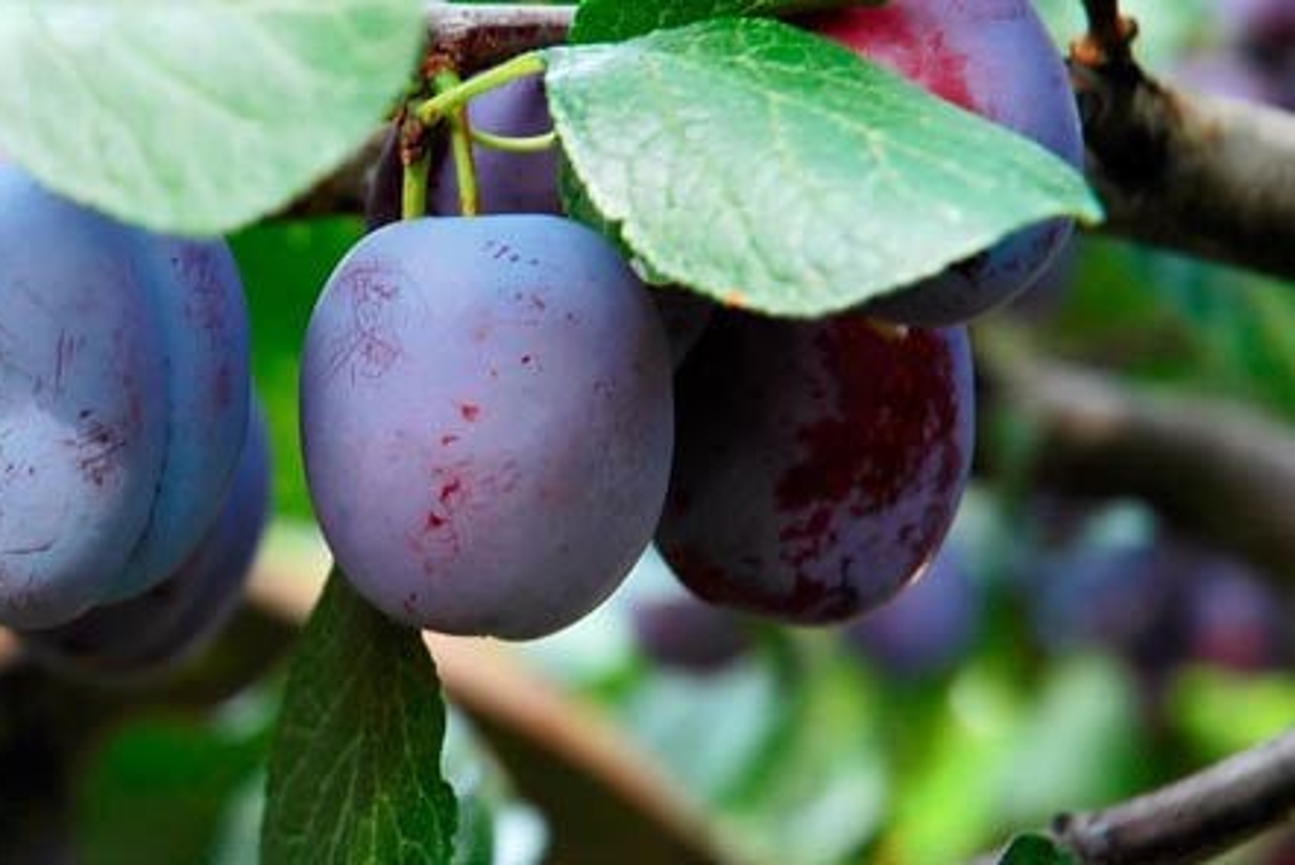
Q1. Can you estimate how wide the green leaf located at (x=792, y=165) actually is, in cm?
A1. roughly 3.0 cm

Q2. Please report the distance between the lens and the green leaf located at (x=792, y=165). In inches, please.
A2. Depth: 17.8 in.

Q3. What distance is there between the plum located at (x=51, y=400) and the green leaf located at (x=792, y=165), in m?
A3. Around 0.090 m.

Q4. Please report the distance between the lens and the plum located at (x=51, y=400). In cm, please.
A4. I'd estimate 48.6 cm.

